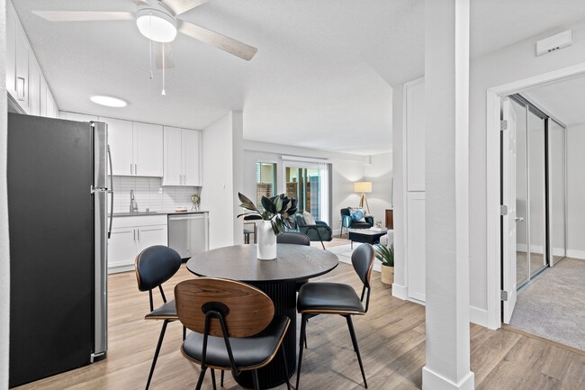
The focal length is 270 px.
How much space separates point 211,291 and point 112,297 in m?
2.87

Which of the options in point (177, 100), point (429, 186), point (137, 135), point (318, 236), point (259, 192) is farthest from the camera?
point (259, 192)

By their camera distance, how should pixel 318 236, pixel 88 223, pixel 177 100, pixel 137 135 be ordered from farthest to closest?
pixel 318 236, pixel 137 135, pixel 177 100, pixel 88 223

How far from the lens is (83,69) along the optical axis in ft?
9.16

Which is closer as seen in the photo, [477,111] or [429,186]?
[429,186]

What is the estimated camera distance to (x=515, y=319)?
8.55 feet

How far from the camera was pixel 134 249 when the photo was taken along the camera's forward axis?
4344mm

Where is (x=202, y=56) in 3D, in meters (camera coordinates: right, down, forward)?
(-0.84, -1.29, 2.56)

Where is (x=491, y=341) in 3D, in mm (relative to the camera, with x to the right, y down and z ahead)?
(1617, 1190, 2229)

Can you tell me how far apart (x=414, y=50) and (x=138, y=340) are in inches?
136

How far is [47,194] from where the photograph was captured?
73.4 inches

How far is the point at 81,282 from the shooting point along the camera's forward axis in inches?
77.9

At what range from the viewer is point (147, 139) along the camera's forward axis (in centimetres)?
477

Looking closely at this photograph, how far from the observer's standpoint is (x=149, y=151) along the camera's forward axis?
15.8ft

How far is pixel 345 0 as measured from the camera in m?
1.82

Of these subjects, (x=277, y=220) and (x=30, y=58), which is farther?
(x=30, y=58)

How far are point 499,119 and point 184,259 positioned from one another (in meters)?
4.78

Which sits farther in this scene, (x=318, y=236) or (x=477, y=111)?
(x=318, y=236)

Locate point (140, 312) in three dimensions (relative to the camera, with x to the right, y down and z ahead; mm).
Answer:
(-1576, 1225, 2855)

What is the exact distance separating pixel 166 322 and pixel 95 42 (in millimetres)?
2332

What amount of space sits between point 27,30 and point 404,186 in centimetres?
363

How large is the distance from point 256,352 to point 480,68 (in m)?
2.90

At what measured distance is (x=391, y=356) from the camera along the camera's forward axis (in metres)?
2.05
